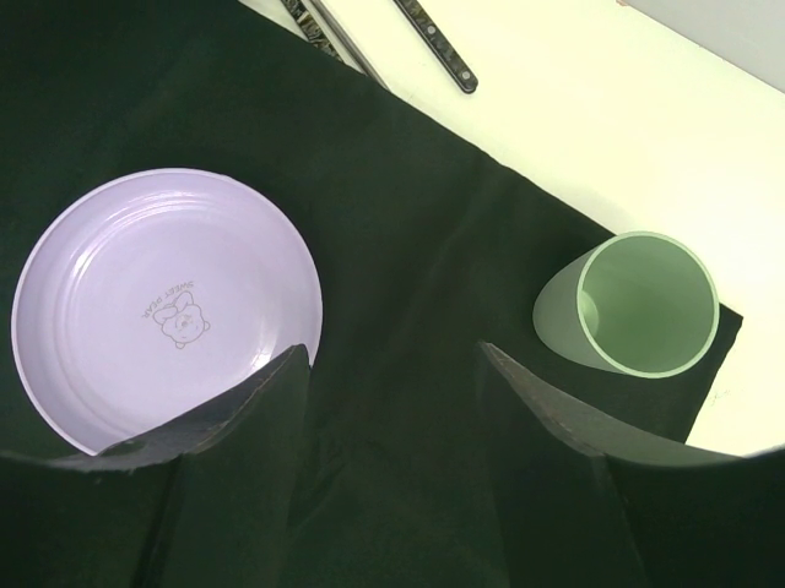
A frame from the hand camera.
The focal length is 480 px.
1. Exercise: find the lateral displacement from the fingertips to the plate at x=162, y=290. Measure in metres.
Left: 0.160 metres.
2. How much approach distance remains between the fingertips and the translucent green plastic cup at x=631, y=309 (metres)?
0.118 metres.
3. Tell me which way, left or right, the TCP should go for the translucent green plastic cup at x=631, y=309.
Right.
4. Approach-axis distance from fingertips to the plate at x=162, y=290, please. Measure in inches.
5.3 inches.
